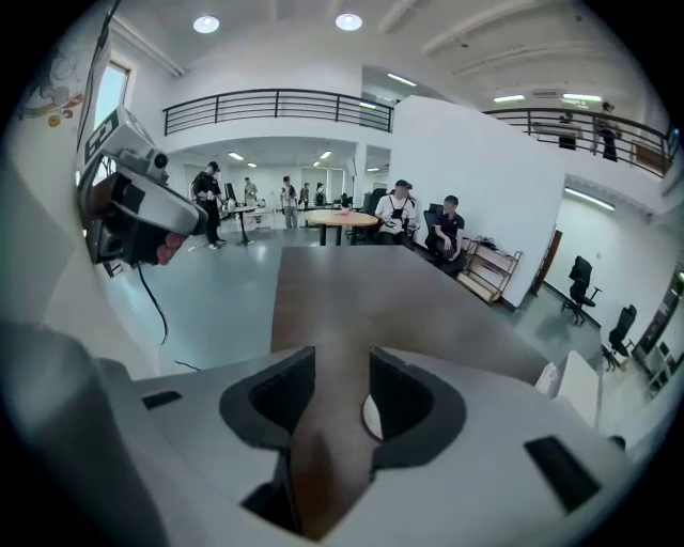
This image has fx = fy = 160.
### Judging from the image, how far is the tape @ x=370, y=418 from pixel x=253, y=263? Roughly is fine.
9 feet.

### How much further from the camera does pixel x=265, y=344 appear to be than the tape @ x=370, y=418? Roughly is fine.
3 feet.

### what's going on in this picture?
a fisheye view from a robot gripper over a dark brown table, with people sitting and standing around a big white-walled room that has a railed upper level.

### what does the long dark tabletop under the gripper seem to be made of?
wood, or something wood-look

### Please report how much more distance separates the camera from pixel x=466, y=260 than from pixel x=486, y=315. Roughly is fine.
5 feet.

